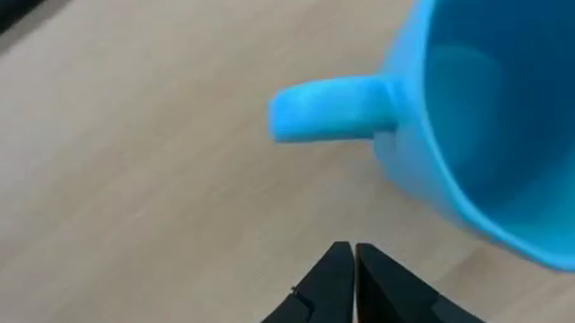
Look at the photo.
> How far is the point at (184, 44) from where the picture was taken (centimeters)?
18.8
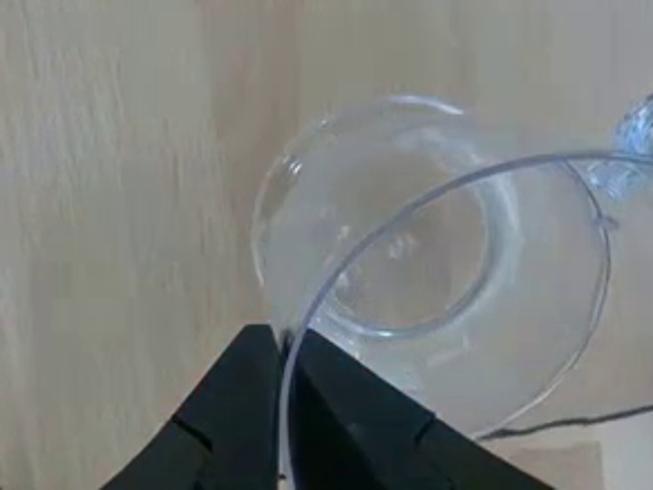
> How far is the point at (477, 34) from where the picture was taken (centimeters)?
19.2
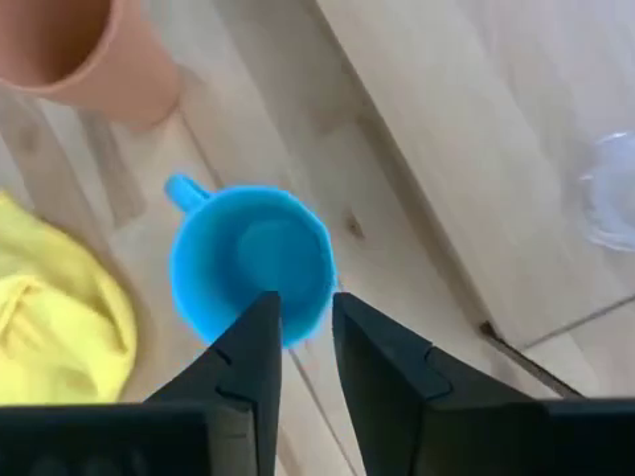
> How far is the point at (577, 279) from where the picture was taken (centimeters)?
26.0
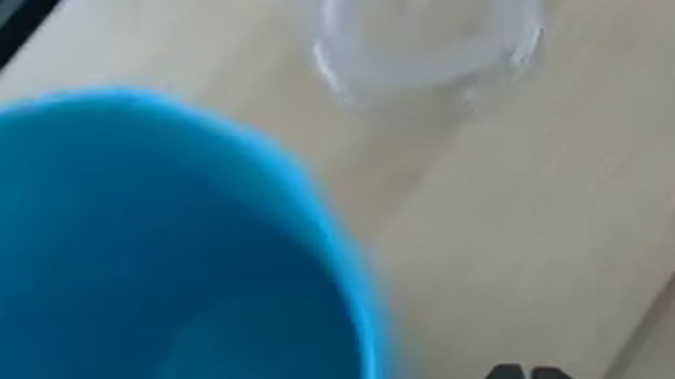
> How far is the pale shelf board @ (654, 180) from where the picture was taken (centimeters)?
17.5
